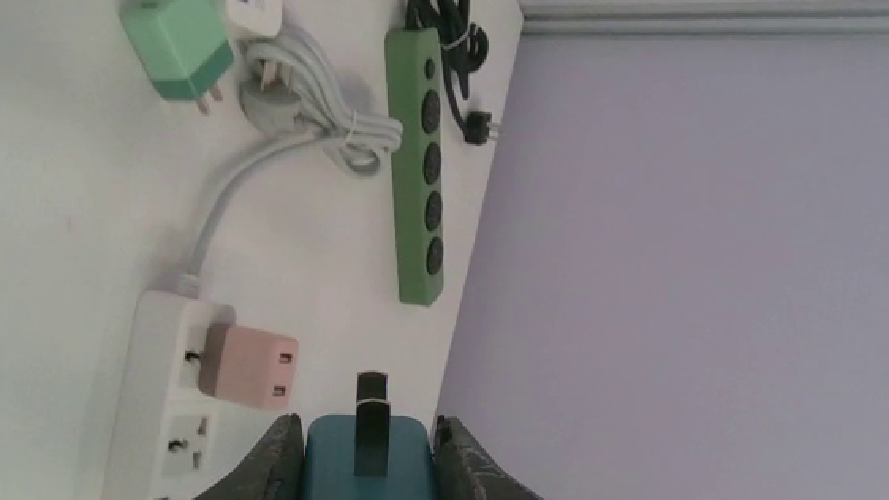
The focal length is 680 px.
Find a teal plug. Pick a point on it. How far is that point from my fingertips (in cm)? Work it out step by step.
Where the fingertips would meet: at (371, 428), depth ≈ 14.9 cm
Teal plug: at (171, 21), depth ≈ 31.7 cm
Ahead = object depth − fingertip depth = 31.7 − 14.9 = 16.8 cm
Right of the fingertips ≈ -9.6 cm
Down from the fingertips ≈ -17.1 cm
Straight-line distance = √(ahead² + right² + down²) = √(16.8² + (-9.6)² + (-17.1)²) = 25.8 cm
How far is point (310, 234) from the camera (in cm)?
50.8
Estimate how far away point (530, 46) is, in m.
0.90
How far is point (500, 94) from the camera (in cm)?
83.2
